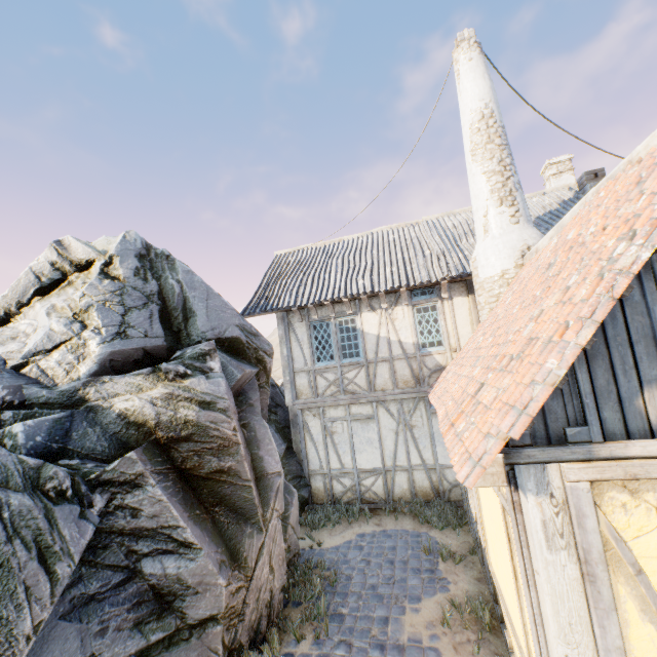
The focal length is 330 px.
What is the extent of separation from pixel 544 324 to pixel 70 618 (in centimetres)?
576

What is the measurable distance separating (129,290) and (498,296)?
24.9 ft

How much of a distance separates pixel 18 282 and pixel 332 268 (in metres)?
7.65

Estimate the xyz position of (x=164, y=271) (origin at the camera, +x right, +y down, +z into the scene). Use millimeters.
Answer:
(-3310, -1152, 6641)

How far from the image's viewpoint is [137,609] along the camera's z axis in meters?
3.95

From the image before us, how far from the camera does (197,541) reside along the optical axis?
4254mm

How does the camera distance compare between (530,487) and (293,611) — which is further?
(293,611)

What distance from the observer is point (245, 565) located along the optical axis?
4.88 m

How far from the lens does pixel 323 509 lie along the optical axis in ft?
29.1

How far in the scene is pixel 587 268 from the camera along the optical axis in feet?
9.39

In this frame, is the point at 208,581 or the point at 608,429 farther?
the point at 208,581

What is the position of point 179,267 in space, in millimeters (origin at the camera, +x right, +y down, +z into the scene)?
(-3073, -1257, 6758)

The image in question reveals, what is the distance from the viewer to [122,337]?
521 cm

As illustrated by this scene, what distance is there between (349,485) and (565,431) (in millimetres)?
7647

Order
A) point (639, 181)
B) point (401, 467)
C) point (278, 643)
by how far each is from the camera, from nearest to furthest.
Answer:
point (639, 181), point (278, 643), point (401, 467)

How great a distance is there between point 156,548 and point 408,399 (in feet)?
21.4

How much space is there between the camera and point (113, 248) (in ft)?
20.6

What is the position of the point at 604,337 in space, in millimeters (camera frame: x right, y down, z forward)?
(2119, 67, 2525)

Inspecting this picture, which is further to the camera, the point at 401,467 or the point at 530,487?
the point at 401,467

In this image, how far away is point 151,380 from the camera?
5074 millimetres

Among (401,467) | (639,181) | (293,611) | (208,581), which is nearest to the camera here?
(639,181)

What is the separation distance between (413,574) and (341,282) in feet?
23.2

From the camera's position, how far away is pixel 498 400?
109 inches
